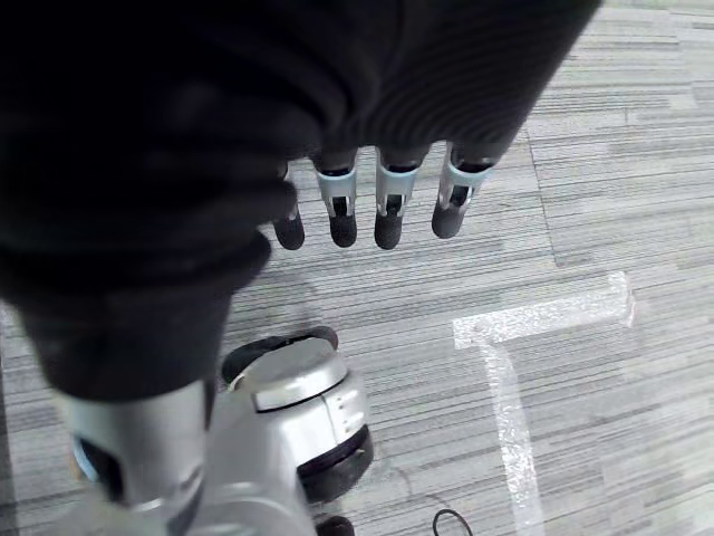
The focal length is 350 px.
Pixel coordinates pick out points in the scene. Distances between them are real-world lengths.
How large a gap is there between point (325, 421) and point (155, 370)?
0.16 m

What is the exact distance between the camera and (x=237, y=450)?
0.20m

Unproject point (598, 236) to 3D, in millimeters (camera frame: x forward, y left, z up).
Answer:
(666, -492, 92)

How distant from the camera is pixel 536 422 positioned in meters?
0.61

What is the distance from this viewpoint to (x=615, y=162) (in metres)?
0.69

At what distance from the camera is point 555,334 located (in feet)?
2.09

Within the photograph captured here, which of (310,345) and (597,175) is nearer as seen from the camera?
(310,345)

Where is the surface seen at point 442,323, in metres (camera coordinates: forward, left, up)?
(0.611, -0.181, -0.067)

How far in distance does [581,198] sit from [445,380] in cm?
43.5

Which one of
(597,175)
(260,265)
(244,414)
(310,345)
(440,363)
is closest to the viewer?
(260,265)

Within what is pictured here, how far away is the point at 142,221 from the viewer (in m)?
0.07

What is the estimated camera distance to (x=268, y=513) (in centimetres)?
16.1

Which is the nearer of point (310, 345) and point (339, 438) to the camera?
point (339, 438)

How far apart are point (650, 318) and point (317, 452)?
0.74 meters

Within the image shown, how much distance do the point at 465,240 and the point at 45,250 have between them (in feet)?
2.08

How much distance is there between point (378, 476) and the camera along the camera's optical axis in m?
0.57

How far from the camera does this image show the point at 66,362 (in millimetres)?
81
